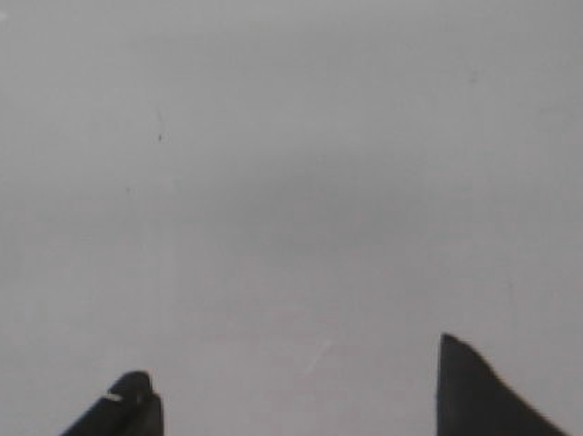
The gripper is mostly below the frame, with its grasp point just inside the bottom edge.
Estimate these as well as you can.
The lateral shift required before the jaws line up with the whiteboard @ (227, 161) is 4 cm left.
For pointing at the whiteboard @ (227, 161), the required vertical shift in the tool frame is down.
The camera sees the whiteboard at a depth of 36 cm.
